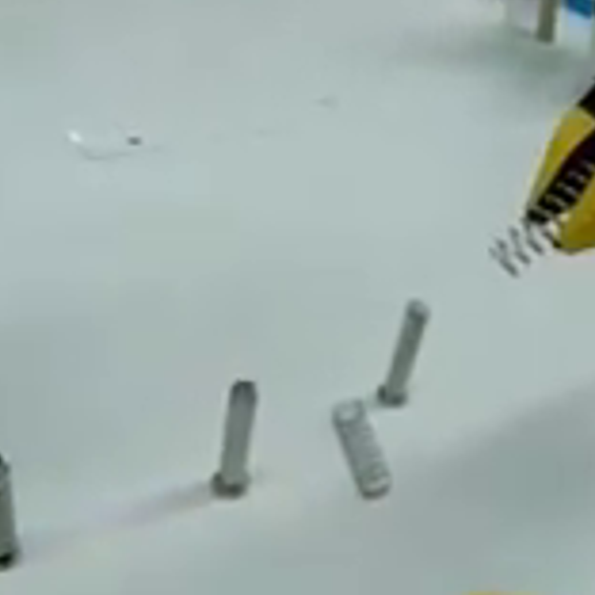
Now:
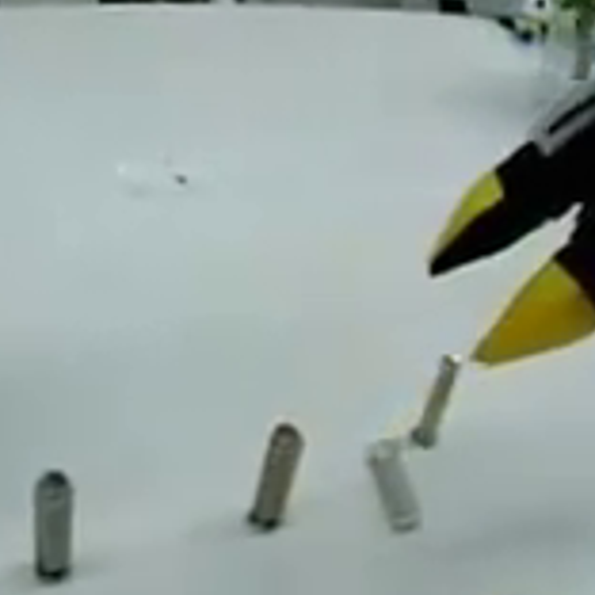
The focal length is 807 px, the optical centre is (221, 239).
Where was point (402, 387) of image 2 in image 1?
[372, 341]
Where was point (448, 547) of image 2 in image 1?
[422, 512]
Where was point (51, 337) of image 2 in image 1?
[2, 309]
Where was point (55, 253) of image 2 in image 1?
[6, 222]
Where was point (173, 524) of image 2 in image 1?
[132, 498]
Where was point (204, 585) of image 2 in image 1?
[165, 561]
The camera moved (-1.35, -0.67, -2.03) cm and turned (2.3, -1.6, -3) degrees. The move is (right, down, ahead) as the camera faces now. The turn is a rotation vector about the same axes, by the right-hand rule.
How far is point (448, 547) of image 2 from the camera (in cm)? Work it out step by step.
Same point in image 1: (422, 512)
Lens distortion: too large to triangulate
Depth ≈ 35.6 cm
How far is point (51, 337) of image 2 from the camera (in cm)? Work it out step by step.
Same point in image 1: (2, 309)
Lens distortion: too large to triangulate
Depth ≈ 46.2 cm
